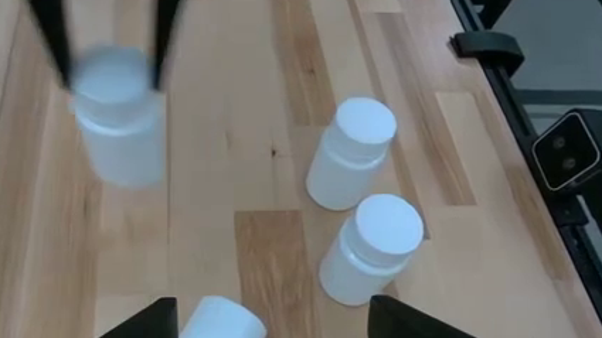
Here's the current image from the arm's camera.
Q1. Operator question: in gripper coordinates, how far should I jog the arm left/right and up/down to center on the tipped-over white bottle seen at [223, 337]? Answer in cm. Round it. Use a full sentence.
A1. In the gripper frame, pointing the fingers straight at the tipped-over white bottle seen at [223, 337] calls for a shift of 2 centimeters left and 7 centimeters down.

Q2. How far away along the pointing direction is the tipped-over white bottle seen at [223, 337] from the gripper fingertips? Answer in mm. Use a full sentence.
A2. Along the gripper's pointing direction, the tipped-over white bottle seen at [223, 337] lies ahead of the fingertips by 101 millimeters.

